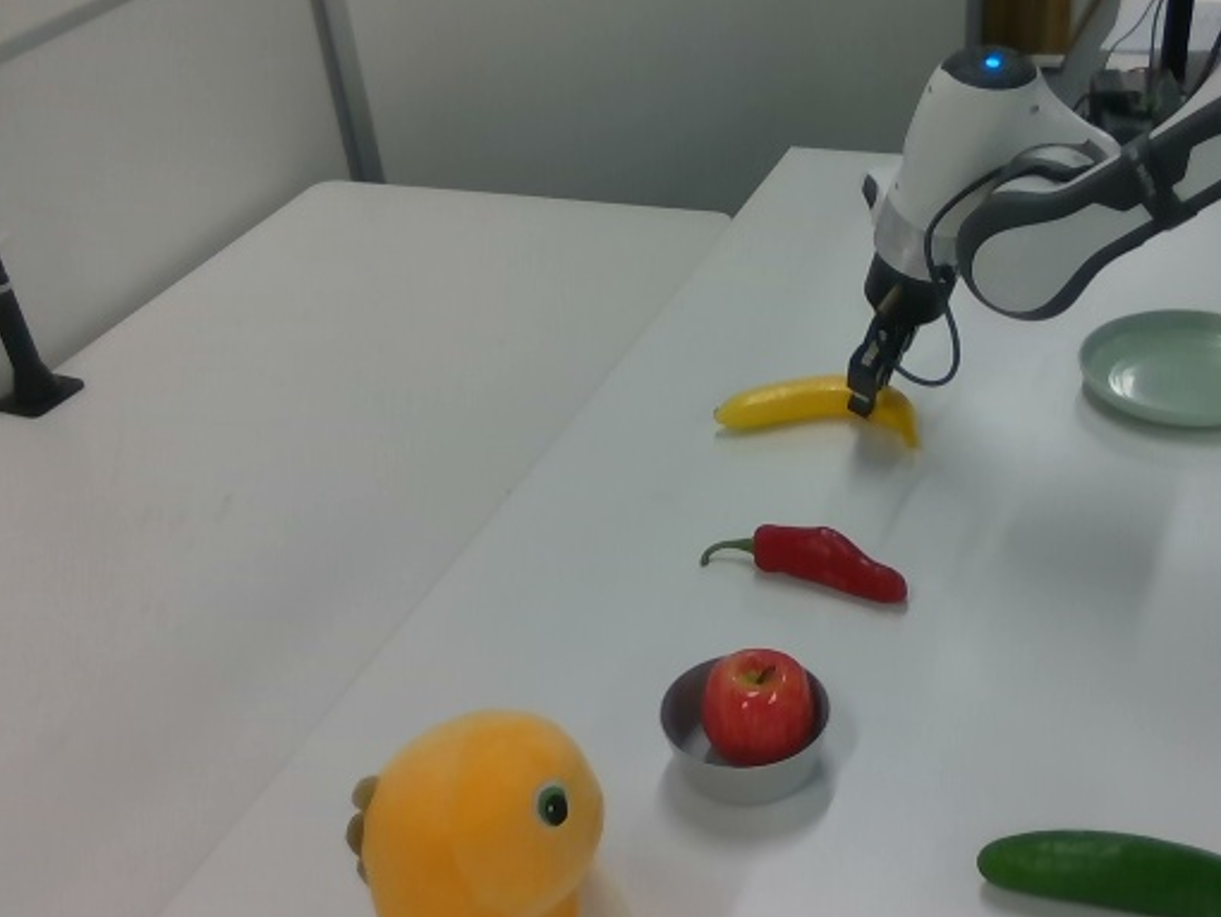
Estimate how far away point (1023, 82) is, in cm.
109.0
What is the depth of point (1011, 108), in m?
1.09
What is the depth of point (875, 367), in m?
1.26
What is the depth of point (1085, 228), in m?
1.03
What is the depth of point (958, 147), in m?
1.11
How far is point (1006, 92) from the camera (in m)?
1.08
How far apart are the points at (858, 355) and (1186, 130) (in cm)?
36.4
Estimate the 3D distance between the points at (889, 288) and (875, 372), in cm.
7.4
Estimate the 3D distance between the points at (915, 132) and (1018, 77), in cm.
8.9
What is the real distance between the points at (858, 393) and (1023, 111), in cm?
32.3
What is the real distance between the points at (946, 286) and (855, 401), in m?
0.16
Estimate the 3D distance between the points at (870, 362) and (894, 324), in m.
0.04
